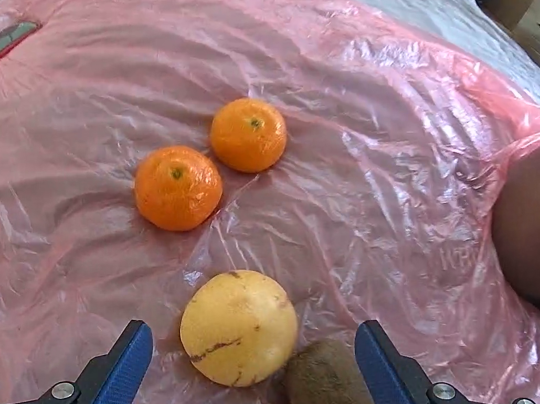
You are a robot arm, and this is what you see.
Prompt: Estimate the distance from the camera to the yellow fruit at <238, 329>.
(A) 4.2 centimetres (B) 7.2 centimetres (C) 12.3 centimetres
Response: C

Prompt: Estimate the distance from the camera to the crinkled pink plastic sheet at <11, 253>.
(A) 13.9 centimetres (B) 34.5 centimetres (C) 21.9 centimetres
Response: A

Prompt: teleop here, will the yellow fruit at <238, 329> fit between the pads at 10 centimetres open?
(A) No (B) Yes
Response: B

